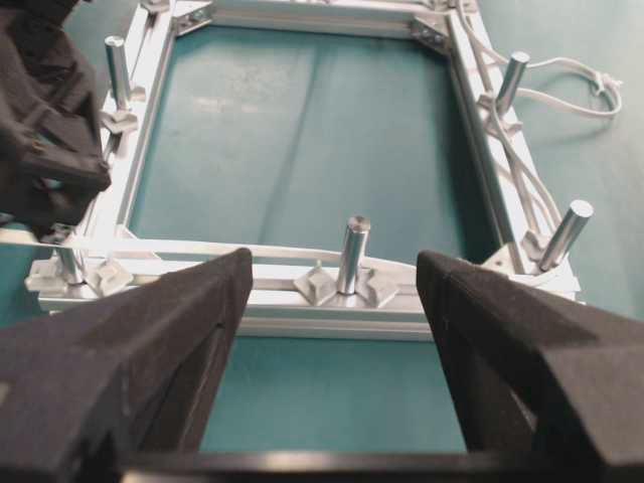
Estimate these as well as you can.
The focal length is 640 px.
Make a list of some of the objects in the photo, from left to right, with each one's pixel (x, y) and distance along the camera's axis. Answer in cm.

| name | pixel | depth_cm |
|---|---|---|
| silver metal peg | [70, 260] | 33.6 |
| silver metal peg | [115, 44] | 41.0 |
| silver aluminum frame | [276, 308] | 35.2 |
| silver metal peg | [357, 230] | 32.2 |
| silver metal peg | [518, 61] | 44.2 |
| silver metal peg | [579, 213] | 34.5 |
| white cable | [607, 86] | 58.1 |

